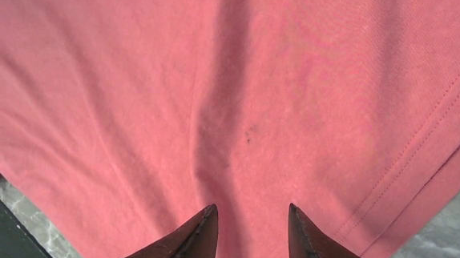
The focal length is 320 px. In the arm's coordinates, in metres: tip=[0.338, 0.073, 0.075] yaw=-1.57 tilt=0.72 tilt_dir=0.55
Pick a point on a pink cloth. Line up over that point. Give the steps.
Pink cloth: pixel (353, 103)
Going straight down, the gripper lands at: (296, 179)
Offset right in the image: about 0.033 m
Offset up in the image: about 0.049 m
Image right, in the arm's axes = (cos(yaw), sin(yaw)) = (cos(-1.57), sin(-1.57)) = (0.001, -1.000)
Image up, in the arm's axes = (-sin(yaw), cos(yaw)) = (1.000, 0.001)
Move = offset right * image right + offset up * image up = 0.033 * (0.001, -1.000) + 0.049 * (1.000, 0.001) = (0.049, -0.033) m
Target = tip + move = (0.338, 0.073) + (0.049, -0.033) = (0.387, 0.040) m
Distance to move = sqrt(0.049^2 + (-0.033)^2) = 0.059 m
Lined up before the move (within 0.02 m)? 0.059 >= 0.02, so no
